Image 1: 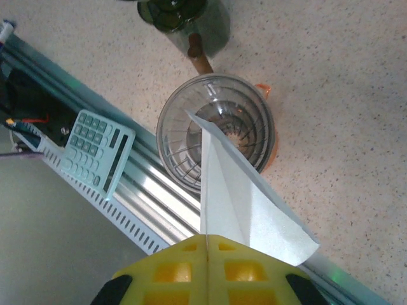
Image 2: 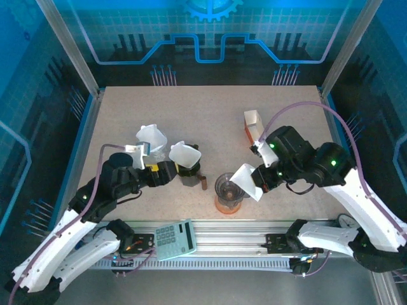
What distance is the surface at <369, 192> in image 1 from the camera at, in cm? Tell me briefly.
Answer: Depth: 31.9 cm.
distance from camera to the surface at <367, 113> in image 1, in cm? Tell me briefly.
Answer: Maybe 32.0 cm.
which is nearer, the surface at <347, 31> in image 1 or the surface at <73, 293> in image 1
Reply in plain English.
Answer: The surface at <347, 31> in image 1, by the look of it.
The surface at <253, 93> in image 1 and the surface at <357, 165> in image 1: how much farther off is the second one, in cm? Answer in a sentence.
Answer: I'd say 11.8 cm.
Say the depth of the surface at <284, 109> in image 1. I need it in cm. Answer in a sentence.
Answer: It's about 35.2 cm away.
